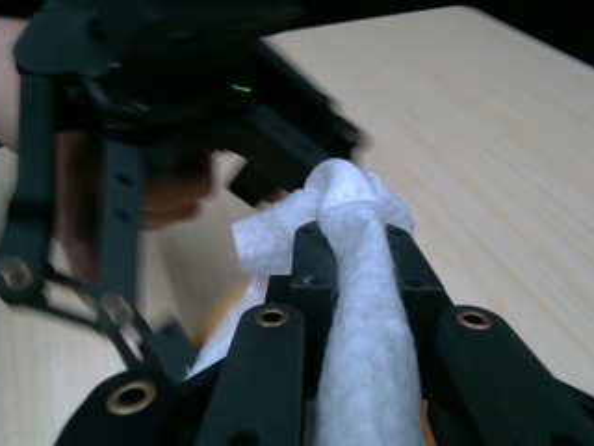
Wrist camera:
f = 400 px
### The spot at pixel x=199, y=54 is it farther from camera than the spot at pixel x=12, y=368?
No.

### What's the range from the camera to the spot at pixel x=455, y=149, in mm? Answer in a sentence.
That's 340 mm.

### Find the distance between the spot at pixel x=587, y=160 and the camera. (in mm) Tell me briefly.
334 mm.

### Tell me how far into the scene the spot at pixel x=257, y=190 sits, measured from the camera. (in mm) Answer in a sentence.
The spot at pixel x=257, y=190 sits about 169 mm away.

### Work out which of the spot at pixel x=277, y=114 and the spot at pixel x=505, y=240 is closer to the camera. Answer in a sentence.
It's the spot at pixel x=277, y=114.

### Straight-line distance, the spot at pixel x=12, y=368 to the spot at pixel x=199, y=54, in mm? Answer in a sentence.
The distance is about 186 mm.

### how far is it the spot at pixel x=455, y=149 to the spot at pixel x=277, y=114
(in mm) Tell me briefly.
Roughly 235 mm.

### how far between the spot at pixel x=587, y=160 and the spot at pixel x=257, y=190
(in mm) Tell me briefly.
Straight line: 314 mm.

